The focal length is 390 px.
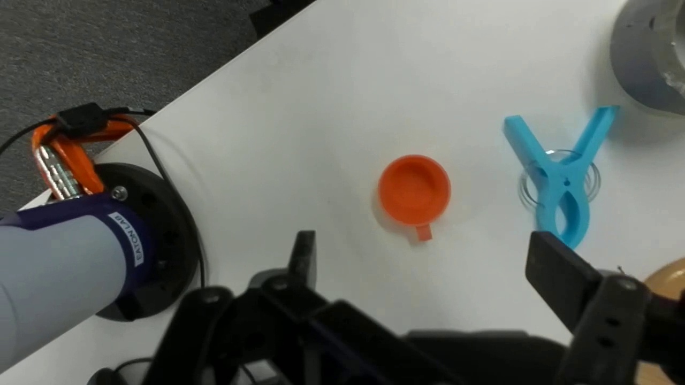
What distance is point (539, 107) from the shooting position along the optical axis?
1.072 ft

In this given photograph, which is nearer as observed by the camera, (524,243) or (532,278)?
(532,278)

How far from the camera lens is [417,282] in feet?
1.201

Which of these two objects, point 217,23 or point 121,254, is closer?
point 121,254

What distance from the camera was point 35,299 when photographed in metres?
0.253

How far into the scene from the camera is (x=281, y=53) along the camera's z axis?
338mm

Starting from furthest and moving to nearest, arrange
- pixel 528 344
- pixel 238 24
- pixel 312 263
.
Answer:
pixel 238 24 → pixel 312 263 → pixel 528 344

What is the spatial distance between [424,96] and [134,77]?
1.044 meters

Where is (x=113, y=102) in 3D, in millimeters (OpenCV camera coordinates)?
(-663, -262, 1131)

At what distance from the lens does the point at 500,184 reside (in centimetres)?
34.2

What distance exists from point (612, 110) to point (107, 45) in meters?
1.221

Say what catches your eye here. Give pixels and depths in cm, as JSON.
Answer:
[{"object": "cup", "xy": [415, 190], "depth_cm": 34.4}]

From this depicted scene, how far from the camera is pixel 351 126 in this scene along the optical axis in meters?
0.346

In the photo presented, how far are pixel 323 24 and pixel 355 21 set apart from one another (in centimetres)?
2.7

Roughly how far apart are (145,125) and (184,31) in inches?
32.73

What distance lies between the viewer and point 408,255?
1.190 ft

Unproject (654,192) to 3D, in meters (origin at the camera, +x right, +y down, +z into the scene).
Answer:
(0.260, -0.001, 0.329)

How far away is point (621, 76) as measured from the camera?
0.956ft
